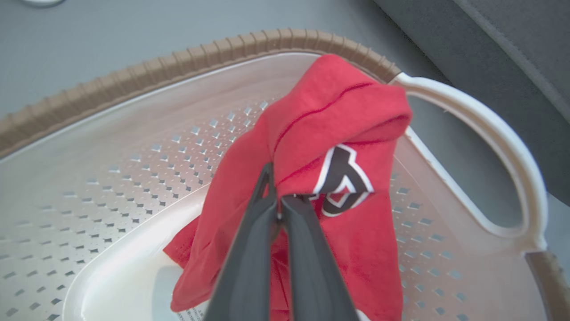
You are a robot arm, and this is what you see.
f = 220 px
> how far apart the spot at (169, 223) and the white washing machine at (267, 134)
No white washing machine in view
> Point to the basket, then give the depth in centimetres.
(133, 76), 8.6 cm
